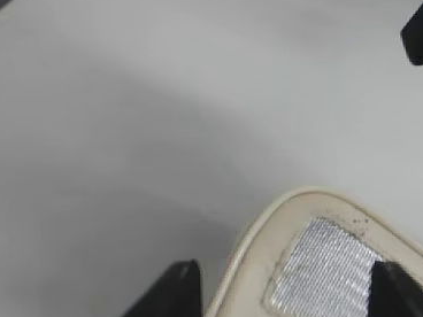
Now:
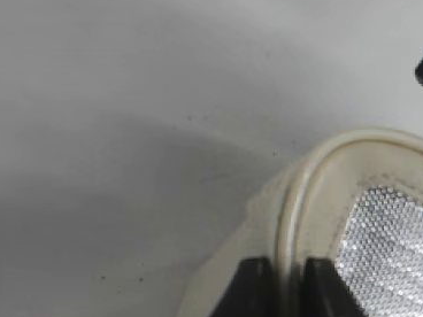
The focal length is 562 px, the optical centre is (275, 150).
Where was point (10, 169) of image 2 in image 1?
[39, 208]
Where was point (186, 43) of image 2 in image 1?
[176, 132]
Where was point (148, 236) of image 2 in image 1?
[133, 264]
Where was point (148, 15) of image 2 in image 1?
[151, 112]
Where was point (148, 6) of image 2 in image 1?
[152, 106]
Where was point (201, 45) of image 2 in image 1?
[187, 134]
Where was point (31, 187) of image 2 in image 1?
[52, 222]
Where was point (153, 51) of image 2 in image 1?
[151, 136]
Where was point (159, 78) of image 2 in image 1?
[153, 155]
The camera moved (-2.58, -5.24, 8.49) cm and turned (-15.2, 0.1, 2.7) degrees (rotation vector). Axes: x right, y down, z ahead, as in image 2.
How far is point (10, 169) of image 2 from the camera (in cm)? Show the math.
Same point in image 1: (39, 208)
Lens distortion: small
Corrected for the turn = (39, 208) rotated by (15.2, -0.1, -2.7) degrees = (36, 69)
Disparity in y = 69 − 169 = -100 px
Pixels from centre = 69 − 150 = -81 px
Depth = (focal length × move down − pixels from centre × move ahead) ÷ disparity = (562 × (-5.24) − (-81) × 8.49) ÷ (-100) = (-2944.88 − (-687.69)) ÷ (-100) = -2257.19 ÷ (-100) = 22.6 cm
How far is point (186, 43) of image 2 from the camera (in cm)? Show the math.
Same point in image 1: (176, 132)
Lens distortion: small
Corrected for the turn = (176, 132) rotated by (15.2, -0.1, -2.7) degrees = (166, -17)
Disparity in y = -17 − 43 = -60 px
Pixels from centre = -17 − 150 = -167 px
Depth = (focal length × move down − pixels from centre × move ahead) ÷ disparity = (562 × (-5.24) − (-167) × 8.49) ÷ (-60) = (-2944.88 − (-1417.83)) ÷ (-60) = -1527.05 ÷ (-60) = 25.5 cm
